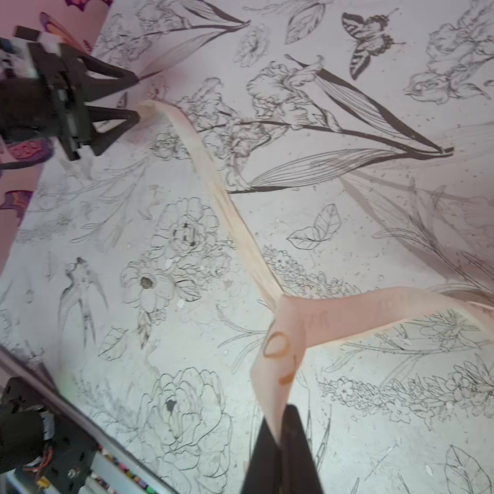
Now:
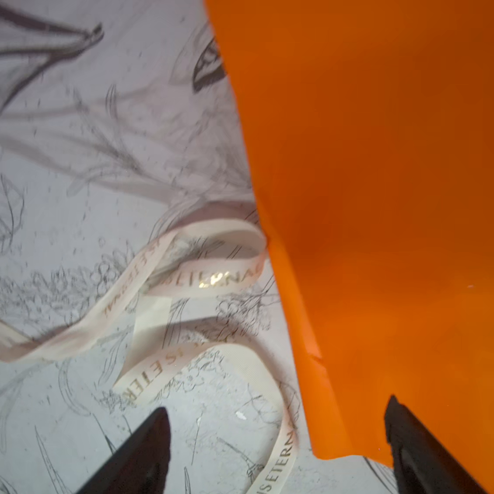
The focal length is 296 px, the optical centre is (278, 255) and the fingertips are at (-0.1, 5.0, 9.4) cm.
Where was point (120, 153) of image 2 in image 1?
[425, 229]
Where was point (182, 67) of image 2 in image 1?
out of view
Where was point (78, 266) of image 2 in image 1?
[355, 284]
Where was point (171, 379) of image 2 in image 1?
[383, 403]
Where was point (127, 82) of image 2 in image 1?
[455, 189]
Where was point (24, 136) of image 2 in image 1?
[362, 189]
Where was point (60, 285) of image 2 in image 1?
[334, 289]
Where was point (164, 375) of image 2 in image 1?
[380, 397]
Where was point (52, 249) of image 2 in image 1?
[342, 264]
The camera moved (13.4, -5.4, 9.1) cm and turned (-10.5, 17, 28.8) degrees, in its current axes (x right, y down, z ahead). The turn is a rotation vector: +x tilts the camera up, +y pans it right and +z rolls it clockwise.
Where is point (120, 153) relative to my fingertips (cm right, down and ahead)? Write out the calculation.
Match in image 1: (425, 229)
Lens distortion: small
With the camera's turn undone = (425, 229) rotated by (10.5, -17, -28.8) degrees = (293, 134)
Disparity in x = 293 − 120 = 173 px
Pixels from centre = 293 − 278 = 15 px
Depth = (focal length × move right − pixels from centre × move ahead) ÷ disparity = (296 × 13.4 − 15 × 9.1) ÷ 173 = (3966.4 − 136.5) ÷ 173 = 3829.9 ÷ 173 = 22.1 cm
Right of the camera ≈ -11.9 cm
Down from the camera ≈ -7.1 cm
Offset = (right, down, depth) − fingertips = (-11.9, -7.1, 22.1) − (-0.1, 5.0, 9.4) = (-11.8, -12.1, 12.7) cm
If I closed now, would that point be between the fingertips? no
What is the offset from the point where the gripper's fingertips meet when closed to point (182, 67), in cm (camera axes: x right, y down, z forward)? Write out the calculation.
Match in image 1: out of view, so can't triangulate
Depth ≈ 21.1 cm
Right of the camera ≈ -6.9 cm
Down from the camera ≈ -12.6 cm
Offset = (right, down, depth) − fingertips = (-6.9, -12.6, 21.1) − (-0.1, 5.0, 9.4) = (-6.8, -17.6, 11.7) cm
If I closed now, would that point be between the fingertips? no
